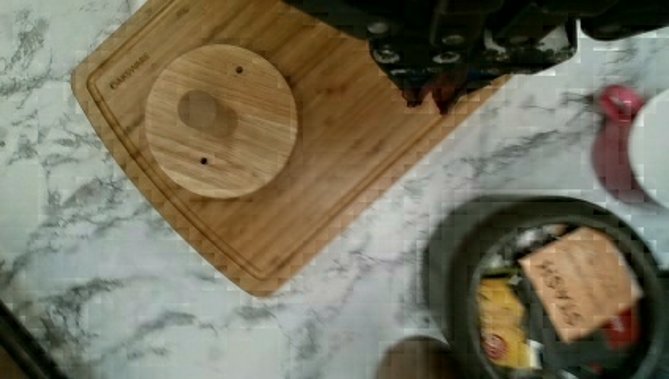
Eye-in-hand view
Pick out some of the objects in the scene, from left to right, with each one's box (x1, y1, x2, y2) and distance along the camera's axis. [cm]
1. wooden cutting board: [73, 0, 494, 295], 47.7 cm
2. round wooden lid: [145, 44, 298, 199], 40.8 cm
3. black round bin: [423, 197, 669, 379], 36.8 cm
4. yellow package: [478, 278, 532, 368], 35.7 cm
5. brown cardboard piece: [519, 227, 642, 343], 35.6 cm
6. red object: [593, 85, 652, 204], 46.9 cm
7. red object: [603, 308, 641, 349], 35.4 cm

